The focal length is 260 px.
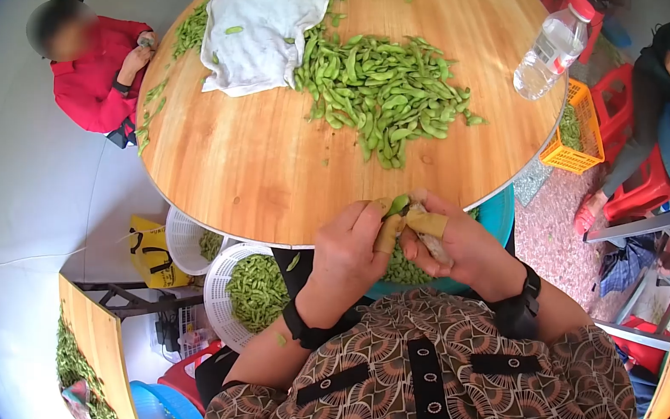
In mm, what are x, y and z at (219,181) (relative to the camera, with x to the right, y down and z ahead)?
(-200, -47, 421)

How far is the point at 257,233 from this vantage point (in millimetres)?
387

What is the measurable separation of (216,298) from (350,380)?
908 millimetres

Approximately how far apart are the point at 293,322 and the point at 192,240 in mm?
1120

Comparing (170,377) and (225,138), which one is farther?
(170,377)

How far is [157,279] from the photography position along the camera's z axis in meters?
0.94

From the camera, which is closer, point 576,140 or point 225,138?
point 225,138

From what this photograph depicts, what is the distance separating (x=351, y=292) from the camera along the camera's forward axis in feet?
0.88

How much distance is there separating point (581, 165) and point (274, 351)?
146.6cm

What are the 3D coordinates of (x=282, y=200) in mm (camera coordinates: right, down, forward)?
(-79, -13, 388)

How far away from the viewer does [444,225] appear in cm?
24.1

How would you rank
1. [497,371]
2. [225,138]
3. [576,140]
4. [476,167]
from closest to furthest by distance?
[497,371], [476,167], [225,138], [576,140]

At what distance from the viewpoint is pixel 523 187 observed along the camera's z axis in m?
0.98

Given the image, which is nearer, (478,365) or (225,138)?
(478,365)

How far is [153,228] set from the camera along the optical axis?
1065 mm

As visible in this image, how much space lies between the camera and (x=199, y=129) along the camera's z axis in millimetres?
459

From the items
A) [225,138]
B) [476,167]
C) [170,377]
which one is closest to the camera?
[476,167]

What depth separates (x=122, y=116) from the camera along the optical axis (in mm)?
664

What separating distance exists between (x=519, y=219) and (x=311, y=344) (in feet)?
3.58

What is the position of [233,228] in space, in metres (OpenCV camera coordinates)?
(-0.162, 0.030, 0.397)

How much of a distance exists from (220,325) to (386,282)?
0.74 meters

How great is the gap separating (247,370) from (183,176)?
36.5 cm

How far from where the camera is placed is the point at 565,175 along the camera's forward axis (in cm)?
94.7
